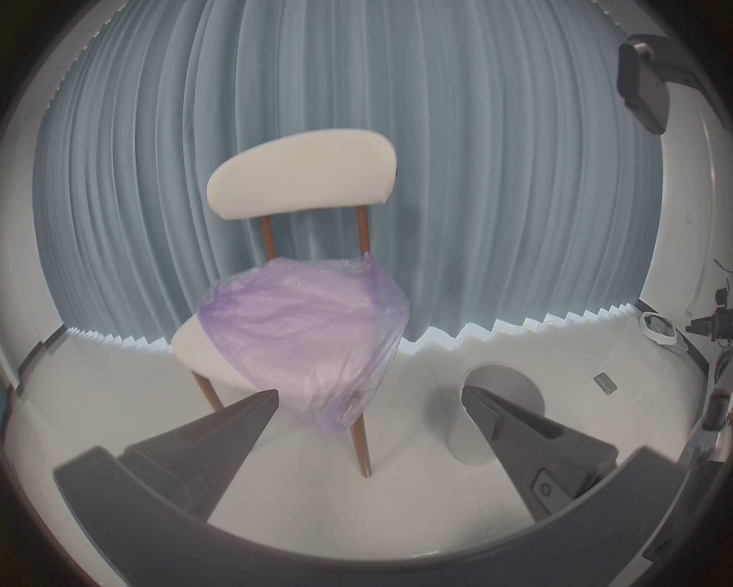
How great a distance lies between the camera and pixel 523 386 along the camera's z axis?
404 mm

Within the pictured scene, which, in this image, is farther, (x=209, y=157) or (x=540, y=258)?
(x=540, y=258)

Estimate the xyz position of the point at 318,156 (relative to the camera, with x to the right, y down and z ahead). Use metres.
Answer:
(-0.106, -0.305, 0.377)

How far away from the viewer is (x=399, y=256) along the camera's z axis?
72.2cm

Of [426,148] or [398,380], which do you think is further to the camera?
[398,380]

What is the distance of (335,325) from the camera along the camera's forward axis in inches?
12.17

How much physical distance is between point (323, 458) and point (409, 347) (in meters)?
0.565

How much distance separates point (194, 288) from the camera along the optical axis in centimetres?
70.6

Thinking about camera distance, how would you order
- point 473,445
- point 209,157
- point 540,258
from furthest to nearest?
point 540,258 > point 209,157 > point 473,445

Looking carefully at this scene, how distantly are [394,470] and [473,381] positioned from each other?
33.1 cm

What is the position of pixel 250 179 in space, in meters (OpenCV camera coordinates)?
(-0.279, -0.276, 0.392)

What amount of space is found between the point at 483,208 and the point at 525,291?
1.637ft

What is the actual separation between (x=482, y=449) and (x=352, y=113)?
97.8 centimetres

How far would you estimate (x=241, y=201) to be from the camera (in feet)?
1.369

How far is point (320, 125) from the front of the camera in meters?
0.473

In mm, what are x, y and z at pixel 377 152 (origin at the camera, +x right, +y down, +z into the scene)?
(23, -291, 353)

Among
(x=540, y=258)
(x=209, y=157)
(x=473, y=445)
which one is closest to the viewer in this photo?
(x=473, y=445)

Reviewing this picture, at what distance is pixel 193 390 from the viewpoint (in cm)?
61.0

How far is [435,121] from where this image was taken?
18.75 inches

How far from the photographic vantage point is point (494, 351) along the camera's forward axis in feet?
2.565

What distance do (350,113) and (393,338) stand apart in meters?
0.642

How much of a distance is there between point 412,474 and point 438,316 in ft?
2.081

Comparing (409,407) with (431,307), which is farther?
(431,307)
